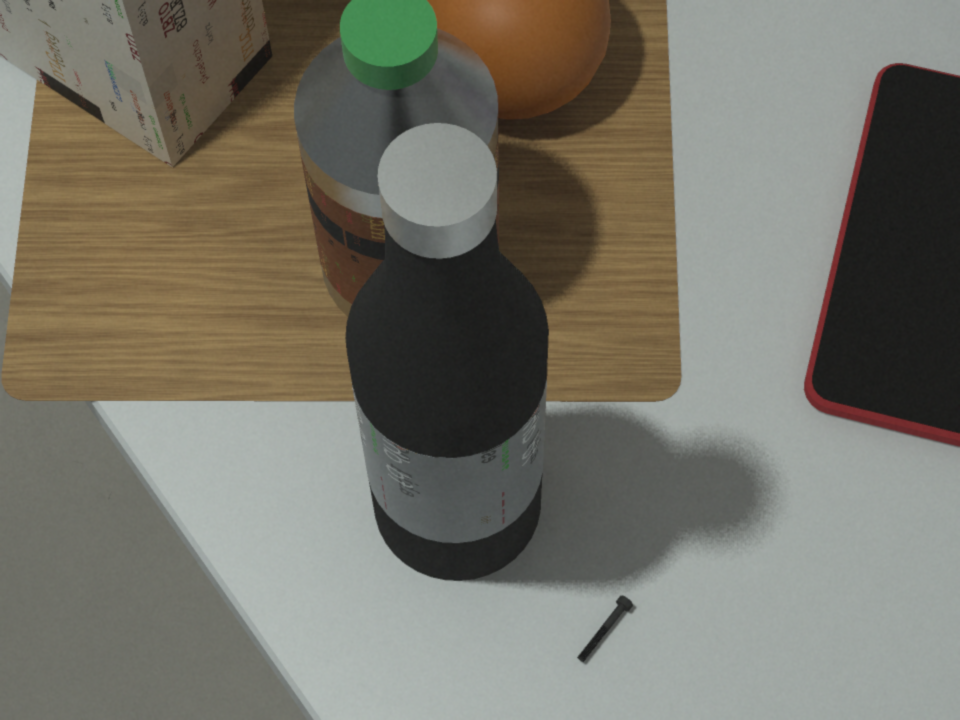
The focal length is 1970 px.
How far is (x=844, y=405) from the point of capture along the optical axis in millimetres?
711

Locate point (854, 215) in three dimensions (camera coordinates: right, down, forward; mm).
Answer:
(141, -54, 743)

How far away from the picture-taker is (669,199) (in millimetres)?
756

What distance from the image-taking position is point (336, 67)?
2.065ft

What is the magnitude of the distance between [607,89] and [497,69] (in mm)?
71

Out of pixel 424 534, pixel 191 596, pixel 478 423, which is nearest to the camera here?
pixel 478 423

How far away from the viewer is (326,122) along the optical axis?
2.079ft

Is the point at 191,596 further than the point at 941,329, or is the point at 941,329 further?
the point at 191,596

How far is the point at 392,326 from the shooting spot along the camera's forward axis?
547 mm

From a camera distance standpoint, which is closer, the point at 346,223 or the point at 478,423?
the point at 478,423

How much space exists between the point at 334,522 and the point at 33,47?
220mm

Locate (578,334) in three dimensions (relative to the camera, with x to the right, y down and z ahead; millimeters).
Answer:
(37, -9, 733)

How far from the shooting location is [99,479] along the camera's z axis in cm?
141.5

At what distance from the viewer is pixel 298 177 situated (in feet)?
2.501

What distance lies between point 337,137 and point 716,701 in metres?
0.230

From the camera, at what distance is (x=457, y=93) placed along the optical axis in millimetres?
631

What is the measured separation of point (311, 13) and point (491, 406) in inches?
11.17
